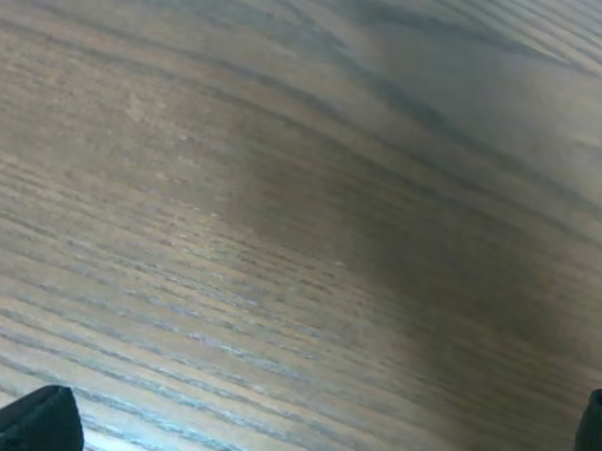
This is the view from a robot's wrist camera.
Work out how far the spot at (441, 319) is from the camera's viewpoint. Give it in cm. 24.7 centimeters
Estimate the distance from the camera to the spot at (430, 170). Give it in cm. 26.0 centimeters
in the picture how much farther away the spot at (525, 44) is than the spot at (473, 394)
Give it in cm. 3.7 centimeters
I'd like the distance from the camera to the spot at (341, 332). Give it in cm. 24.2 centimeters
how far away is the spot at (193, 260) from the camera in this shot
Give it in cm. 24.1 centimeters
